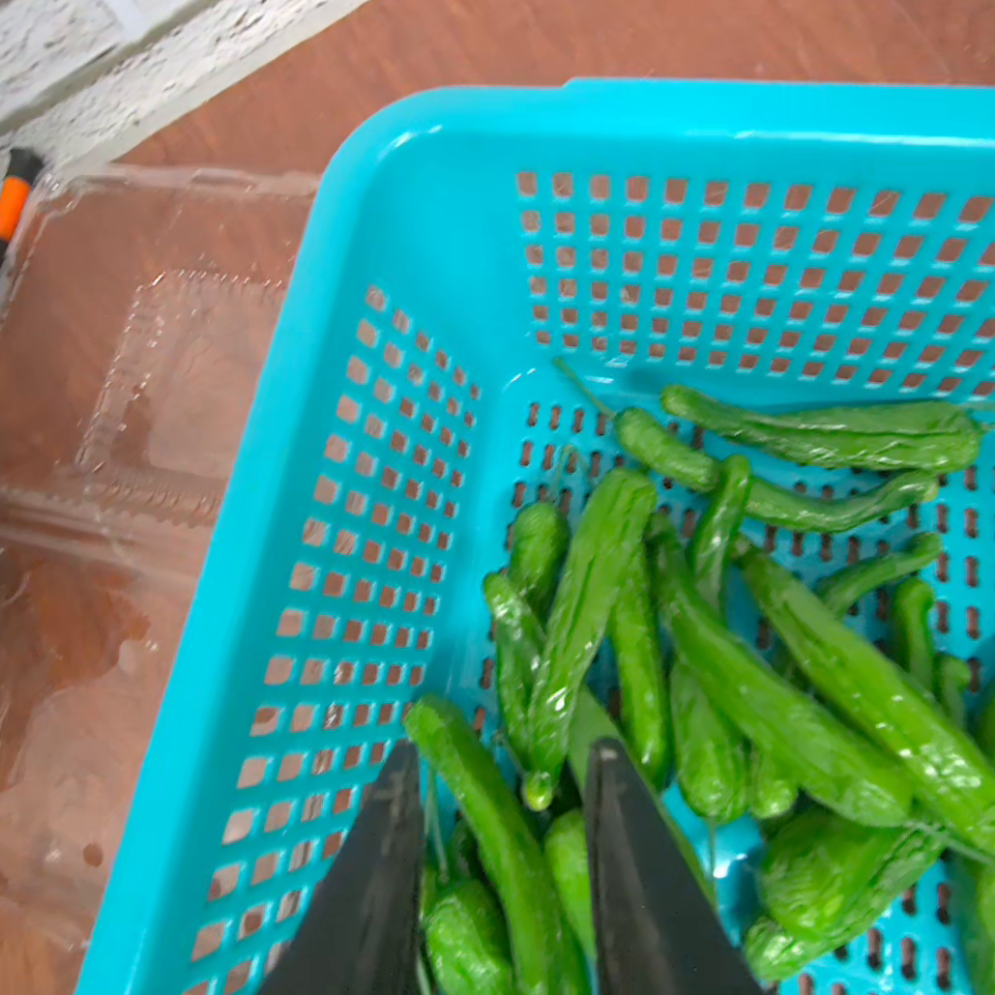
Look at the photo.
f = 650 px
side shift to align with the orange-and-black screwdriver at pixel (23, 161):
left: 0.27 metres
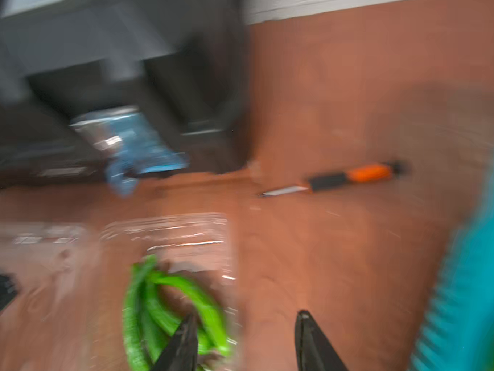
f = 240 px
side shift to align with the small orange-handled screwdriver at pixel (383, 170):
right: 0.12 metres
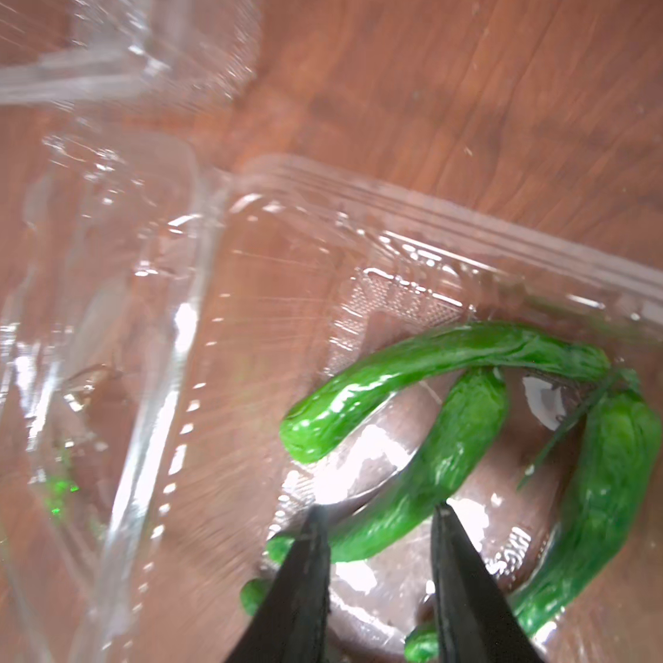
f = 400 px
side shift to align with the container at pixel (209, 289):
left: 0.07 metres
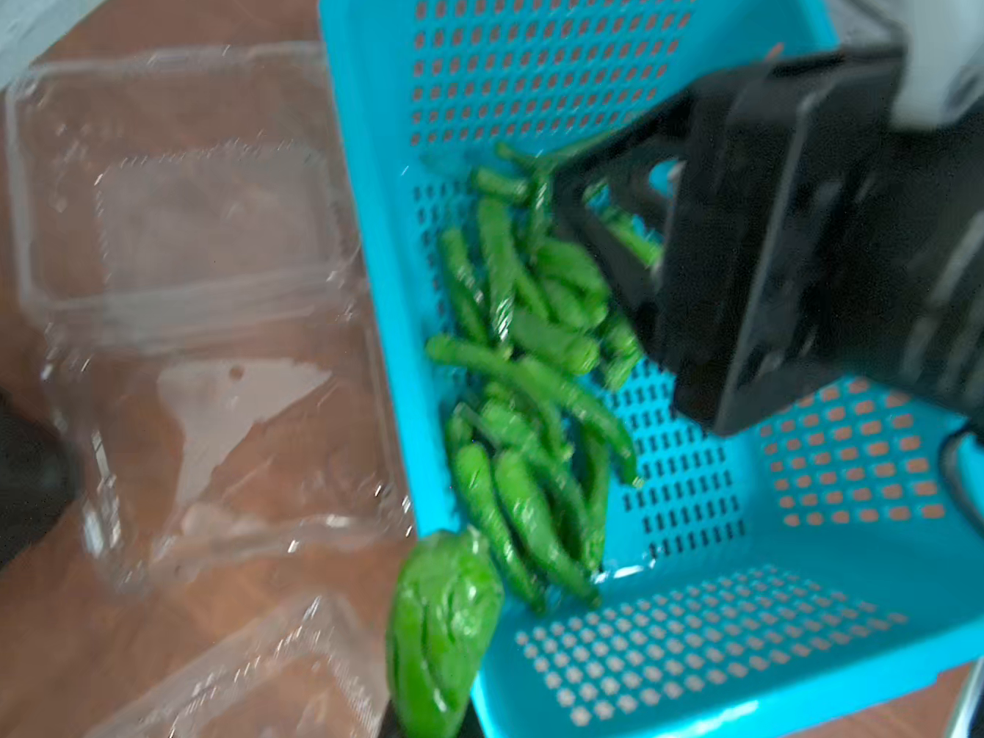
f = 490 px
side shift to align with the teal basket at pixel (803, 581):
right: 0.20 metres
